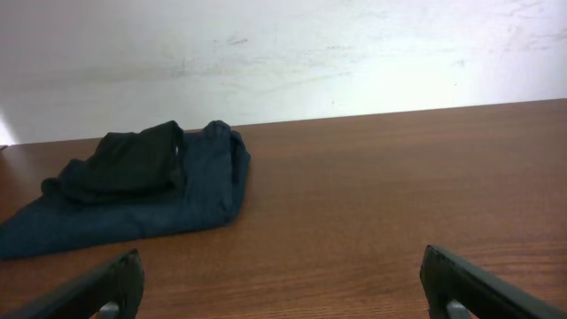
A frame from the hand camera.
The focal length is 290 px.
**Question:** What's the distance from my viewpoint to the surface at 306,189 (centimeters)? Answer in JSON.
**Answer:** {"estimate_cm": 41}

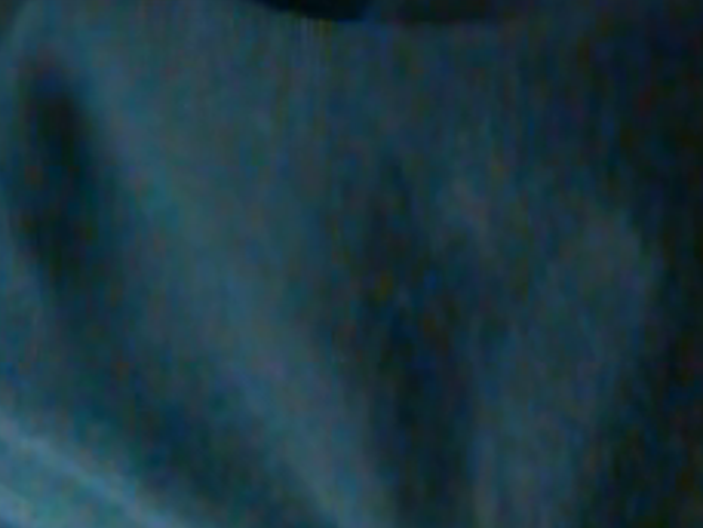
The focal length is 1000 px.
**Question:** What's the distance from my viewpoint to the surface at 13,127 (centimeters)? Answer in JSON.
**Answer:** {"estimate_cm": 12}

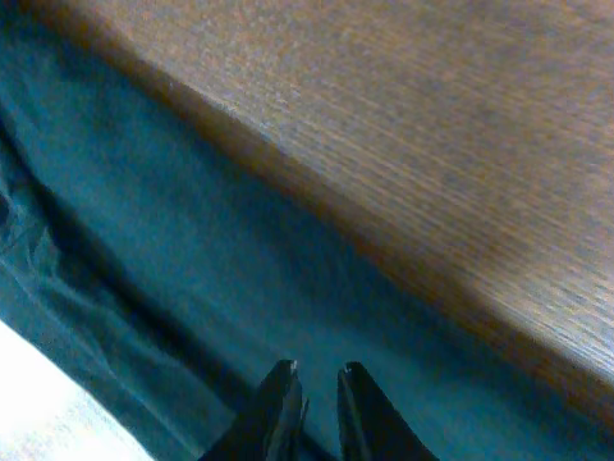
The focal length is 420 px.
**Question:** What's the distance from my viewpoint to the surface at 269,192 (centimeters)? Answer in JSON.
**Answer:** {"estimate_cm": 14}

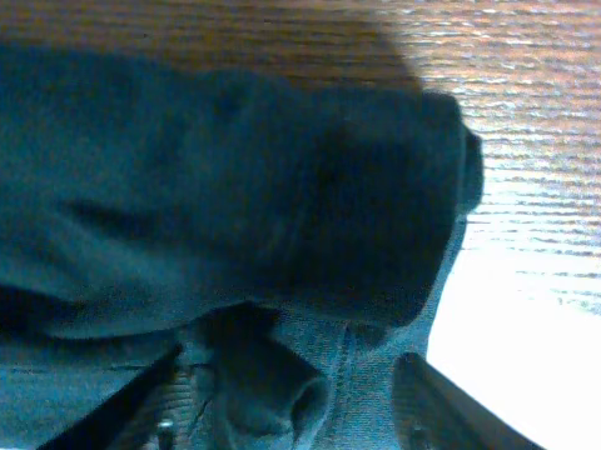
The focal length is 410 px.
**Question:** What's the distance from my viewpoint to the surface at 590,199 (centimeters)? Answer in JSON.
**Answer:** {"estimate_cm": 10}

